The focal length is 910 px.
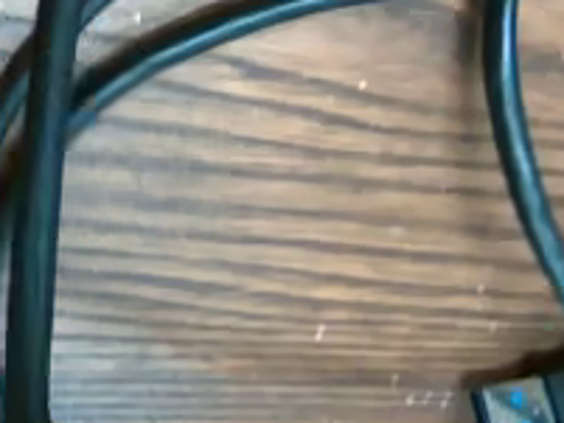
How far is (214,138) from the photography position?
136mm

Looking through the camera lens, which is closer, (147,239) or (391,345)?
(147,239)

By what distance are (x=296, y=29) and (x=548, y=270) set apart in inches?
2.52

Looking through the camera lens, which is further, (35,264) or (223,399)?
(223,399)

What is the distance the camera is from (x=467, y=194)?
0.525 feet

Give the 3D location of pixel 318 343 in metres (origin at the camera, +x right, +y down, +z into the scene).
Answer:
(0.005, 0.022, 0.161)

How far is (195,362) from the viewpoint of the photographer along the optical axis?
152 mm

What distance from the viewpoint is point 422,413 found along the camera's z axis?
178mm

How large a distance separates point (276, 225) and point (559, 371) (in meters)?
0.069

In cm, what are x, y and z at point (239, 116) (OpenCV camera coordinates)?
(-0.7, -1.4, 13.6)

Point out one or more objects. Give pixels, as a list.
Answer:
- cable [49,236]

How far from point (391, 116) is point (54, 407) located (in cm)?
7.0

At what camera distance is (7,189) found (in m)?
0.124

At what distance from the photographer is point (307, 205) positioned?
0.485ft

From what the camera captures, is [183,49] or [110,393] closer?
[183,49]

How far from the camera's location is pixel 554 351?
184 mm

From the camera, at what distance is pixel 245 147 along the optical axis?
0.455 feet
